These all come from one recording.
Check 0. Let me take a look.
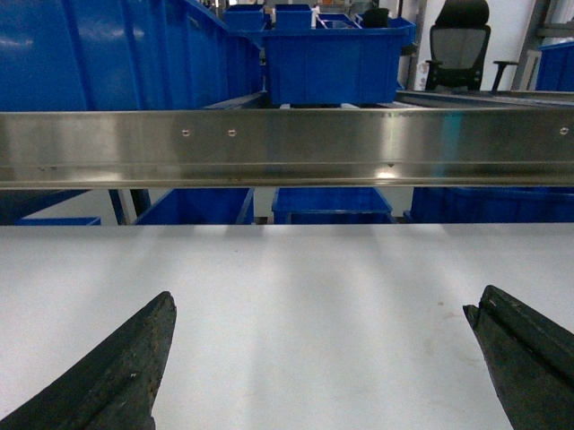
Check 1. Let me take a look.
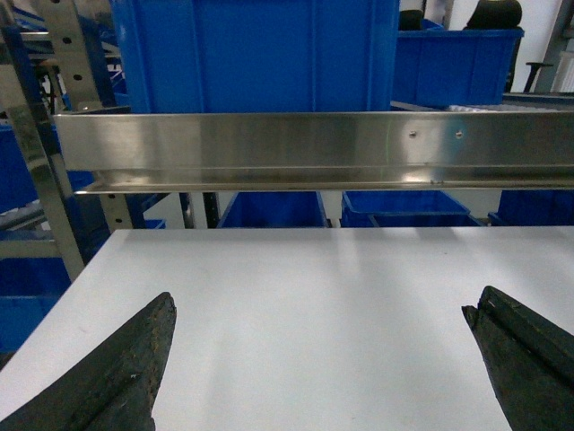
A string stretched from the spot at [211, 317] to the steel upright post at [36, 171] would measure 42 cm.
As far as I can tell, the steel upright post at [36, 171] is 58 cm from the camera.
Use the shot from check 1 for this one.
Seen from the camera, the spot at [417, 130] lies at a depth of 44 cm.
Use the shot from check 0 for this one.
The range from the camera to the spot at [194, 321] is 38 cm.
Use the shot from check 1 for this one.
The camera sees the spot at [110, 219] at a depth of 65 cm.
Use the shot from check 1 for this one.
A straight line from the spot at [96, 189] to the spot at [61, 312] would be 18 cm long.
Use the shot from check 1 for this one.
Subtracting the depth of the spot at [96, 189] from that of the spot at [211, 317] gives -10 cm.
